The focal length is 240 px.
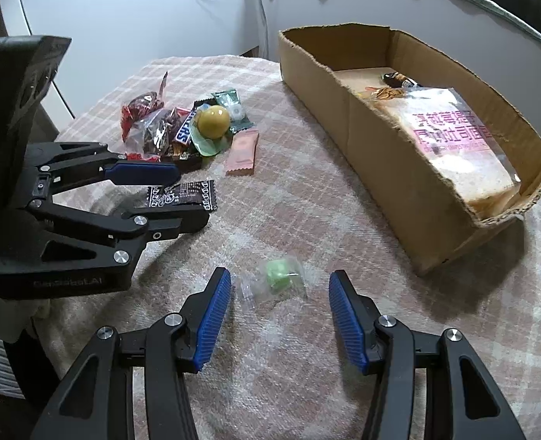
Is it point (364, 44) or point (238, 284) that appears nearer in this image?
point (238, 284)

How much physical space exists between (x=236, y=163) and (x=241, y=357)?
0.429 feet

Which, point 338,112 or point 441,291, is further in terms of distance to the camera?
point 338,112

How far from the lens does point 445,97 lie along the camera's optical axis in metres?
0.135

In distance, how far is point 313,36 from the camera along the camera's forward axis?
0.675 ft

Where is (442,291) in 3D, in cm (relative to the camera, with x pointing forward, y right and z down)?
(11.3, 10.4, 4.4)

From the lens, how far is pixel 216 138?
0.183 metres

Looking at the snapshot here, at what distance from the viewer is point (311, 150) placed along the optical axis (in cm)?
18.0

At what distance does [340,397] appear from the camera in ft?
0.301

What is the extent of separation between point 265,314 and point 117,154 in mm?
152

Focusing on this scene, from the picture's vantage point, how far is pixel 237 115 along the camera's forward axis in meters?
0.198

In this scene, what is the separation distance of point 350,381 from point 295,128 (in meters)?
0.191

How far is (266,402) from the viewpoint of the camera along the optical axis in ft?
0.310

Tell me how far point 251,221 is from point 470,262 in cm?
15.4

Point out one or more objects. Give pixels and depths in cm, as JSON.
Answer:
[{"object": "bread packet", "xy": [466, 143], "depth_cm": 11.5}, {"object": "green candy", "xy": [280, 275], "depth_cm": 13.1}]

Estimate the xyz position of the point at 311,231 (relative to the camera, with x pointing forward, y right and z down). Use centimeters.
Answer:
(14.5, 2.5, 0.7)

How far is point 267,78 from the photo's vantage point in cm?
25.3

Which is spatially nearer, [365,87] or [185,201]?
[185,201]
